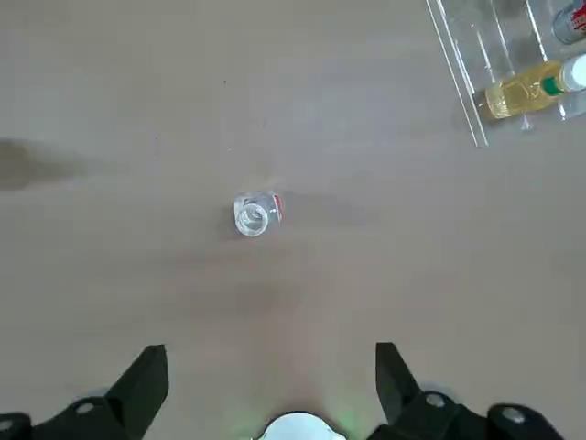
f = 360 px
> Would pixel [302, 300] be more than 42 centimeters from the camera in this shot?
yes
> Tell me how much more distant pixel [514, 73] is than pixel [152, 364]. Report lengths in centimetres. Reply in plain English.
The gap is 48.2 centimeters.
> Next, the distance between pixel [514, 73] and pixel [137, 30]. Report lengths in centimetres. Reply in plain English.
Somewhere around 65.2 centimeters.
